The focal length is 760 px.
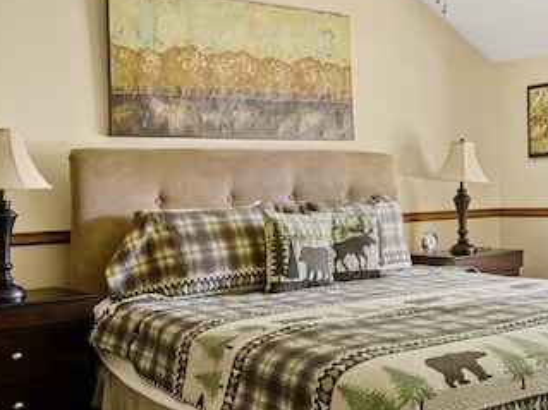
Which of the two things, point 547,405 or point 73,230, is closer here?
point 547,405

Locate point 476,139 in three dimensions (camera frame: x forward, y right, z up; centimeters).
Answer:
(543, 147, 47)

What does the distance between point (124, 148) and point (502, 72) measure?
2.93 metres

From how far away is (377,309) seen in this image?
292cm

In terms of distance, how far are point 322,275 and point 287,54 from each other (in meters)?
1.52

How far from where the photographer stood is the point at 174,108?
4107 mm

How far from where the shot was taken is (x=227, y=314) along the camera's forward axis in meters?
2.95

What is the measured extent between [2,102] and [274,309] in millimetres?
1701

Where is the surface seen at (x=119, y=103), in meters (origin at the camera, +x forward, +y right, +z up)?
(3.95, -0.79, 0.52)

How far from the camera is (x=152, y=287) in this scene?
351 centimetres

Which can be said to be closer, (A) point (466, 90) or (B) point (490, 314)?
(B) point (490, 314)

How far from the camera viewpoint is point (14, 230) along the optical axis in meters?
3.70

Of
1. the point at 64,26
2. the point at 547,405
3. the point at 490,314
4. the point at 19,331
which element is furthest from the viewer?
the point at 64,26

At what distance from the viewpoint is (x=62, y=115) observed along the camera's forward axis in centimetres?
384

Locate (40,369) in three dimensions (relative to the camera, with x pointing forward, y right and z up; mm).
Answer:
(3299, -976, -690)

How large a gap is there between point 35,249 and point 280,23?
1.89m

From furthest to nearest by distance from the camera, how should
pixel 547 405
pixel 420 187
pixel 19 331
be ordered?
pixel 420 187 → pixel 19 331 → pixel 547 405

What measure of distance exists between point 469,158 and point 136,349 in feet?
8.95

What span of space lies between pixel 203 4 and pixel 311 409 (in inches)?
106

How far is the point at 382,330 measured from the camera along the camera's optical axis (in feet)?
8.26

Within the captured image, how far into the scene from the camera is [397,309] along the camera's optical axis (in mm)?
2908

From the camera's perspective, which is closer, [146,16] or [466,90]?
[146,16]

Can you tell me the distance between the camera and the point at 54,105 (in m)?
3.82
